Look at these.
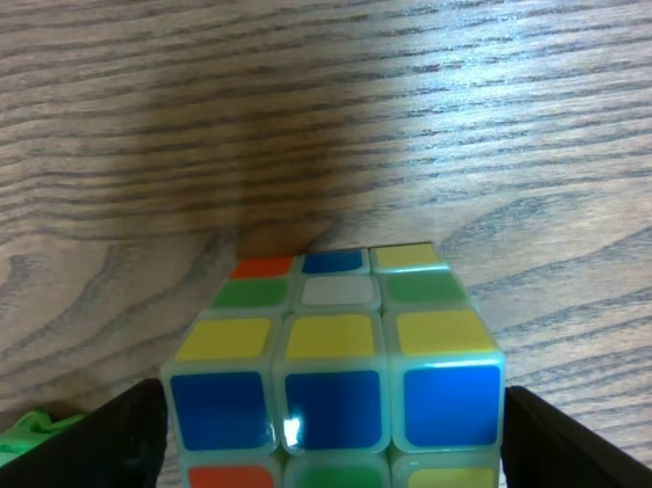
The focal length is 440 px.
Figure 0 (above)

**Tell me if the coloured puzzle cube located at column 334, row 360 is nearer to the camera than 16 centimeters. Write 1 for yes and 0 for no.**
1

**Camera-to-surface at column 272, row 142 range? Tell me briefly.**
Around 11.6 centimeters.

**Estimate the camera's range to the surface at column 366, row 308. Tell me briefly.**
Roughly 8.5 centimeters from the viewpoint.

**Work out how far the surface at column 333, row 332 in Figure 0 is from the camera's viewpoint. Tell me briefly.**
Estimated at 7.7 centimeters.

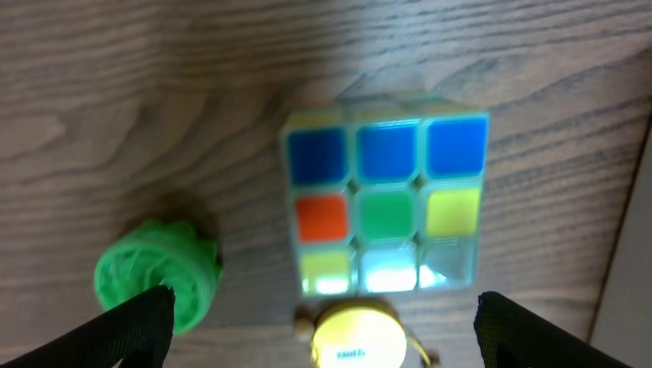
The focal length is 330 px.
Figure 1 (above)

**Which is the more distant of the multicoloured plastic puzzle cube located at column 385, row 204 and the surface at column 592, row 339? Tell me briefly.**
The surface at column 592, row 339.

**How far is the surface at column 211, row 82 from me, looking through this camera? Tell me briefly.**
About 13.7 centimeters from the camera.

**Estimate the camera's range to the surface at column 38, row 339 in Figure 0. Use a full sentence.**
The surface at column 38, row 339 in Figure 0 sits about 13.9 centimeters away.

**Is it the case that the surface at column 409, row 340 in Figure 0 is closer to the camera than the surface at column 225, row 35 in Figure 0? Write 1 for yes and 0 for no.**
1

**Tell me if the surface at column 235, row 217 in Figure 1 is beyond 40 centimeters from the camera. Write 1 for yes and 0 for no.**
0

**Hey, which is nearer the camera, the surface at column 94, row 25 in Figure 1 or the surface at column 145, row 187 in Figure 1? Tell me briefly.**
The surface at column 94, row 25 in Figure 1 is closer.

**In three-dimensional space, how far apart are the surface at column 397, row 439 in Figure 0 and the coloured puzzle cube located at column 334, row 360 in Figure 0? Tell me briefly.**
Roughly 1.8 centimeters in a straight line.

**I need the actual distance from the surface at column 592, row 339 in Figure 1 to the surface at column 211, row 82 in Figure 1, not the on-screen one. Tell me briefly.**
approx 23.9 centimeters

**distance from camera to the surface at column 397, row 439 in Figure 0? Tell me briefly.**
The depth is 7.2 centimeters.

